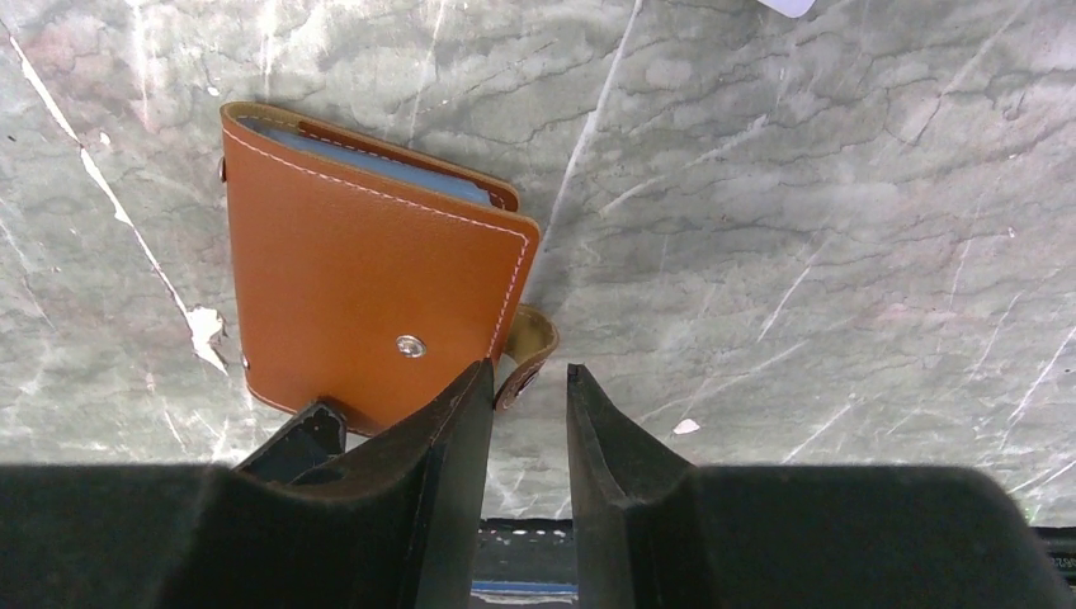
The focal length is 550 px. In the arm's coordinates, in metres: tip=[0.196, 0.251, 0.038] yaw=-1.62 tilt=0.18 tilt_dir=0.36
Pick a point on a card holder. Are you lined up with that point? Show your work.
Card holder: at (386, 241)
Spot straight below the gripper: (537, 300)
Gap right in the picture ≈ -0.035 m
Gap up in the picture ≈ 0.034 m
Picture right, in the arm's axes = (cos(yaw), sin(yaw)) = (cos(-1.62), sin(-1.62)) = (-0.049, -0.999)
Picture up, in the arm's axes = (-sin(yaw), cos(yaw)) = (0.999, -0.049)
Move = gap right · picture right + gap up · picture up = -0.035 · (-0.049, -0.999) + 0.034 · (0.999, -0.049) = (0.036, 0.033) m
New position = tip + move = (0.196, 0.251) + (0.036, 0.033) = (0.232, 0.284) m
Distance to move = √(0.036² + 0.033²) = 0.049 m
Lined up (within 0.02 m)? 0.049 ≥ 0.02, so no
